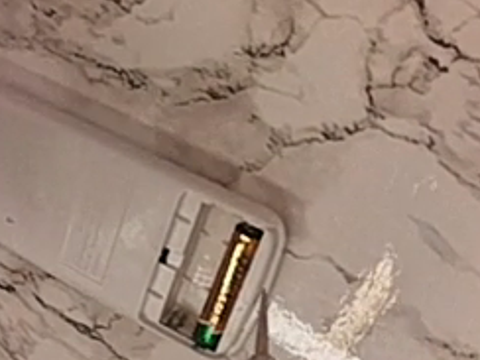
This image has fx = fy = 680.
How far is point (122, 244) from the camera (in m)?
0.221
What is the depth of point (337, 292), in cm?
21.7
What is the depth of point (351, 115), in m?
0.208
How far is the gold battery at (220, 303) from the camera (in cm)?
23.0
